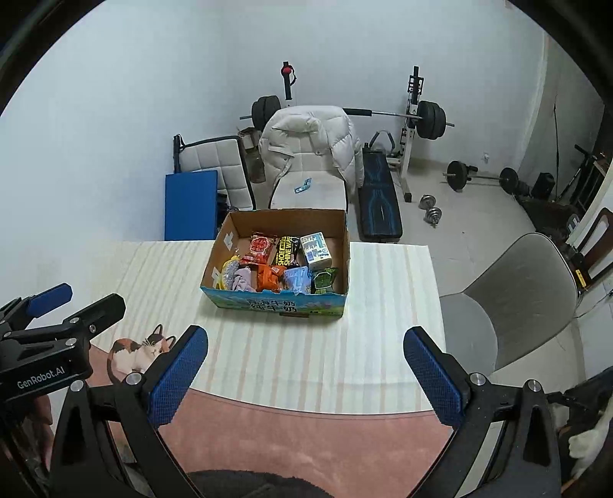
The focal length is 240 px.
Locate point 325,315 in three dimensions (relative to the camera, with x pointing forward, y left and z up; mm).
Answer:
(587, -52, -142)

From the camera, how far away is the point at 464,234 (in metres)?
1.63

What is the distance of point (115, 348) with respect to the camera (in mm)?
544

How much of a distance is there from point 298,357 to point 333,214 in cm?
40.2

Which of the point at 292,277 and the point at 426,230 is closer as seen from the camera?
the point at 292,277

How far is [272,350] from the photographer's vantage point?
1.786 feet

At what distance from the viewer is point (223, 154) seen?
3.919 feet

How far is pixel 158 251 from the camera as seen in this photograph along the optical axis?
78.2cm

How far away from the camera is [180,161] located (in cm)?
121.9

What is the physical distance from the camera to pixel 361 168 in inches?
67.64

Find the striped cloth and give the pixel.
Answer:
(306, 351)

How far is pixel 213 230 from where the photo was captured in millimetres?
1215

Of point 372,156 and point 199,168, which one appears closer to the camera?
point 199,168

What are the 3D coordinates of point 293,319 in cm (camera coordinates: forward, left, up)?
(59.2, 2.9, -15.5)

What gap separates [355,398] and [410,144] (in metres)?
2.22

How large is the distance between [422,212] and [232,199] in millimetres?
1517

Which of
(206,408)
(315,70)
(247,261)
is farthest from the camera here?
(315,70)

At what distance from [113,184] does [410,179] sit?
2409mm
